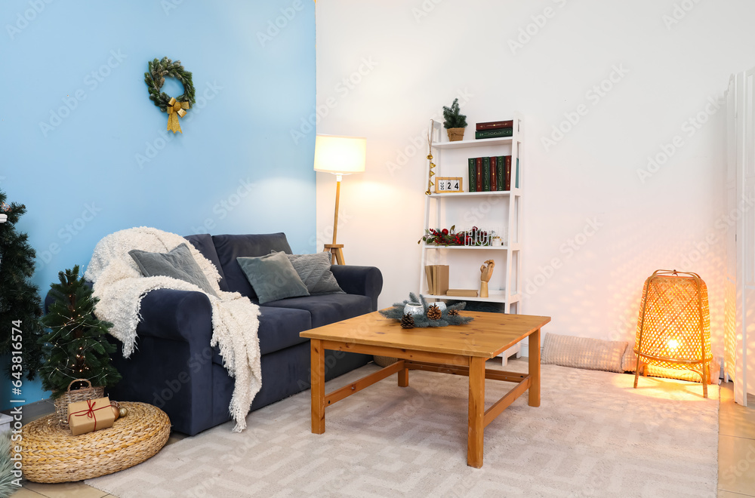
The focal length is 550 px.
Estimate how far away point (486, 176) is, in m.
3.861
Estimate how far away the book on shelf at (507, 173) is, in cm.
379.5
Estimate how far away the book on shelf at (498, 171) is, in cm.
382.4
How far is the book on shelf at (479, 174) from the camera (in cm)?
388.9
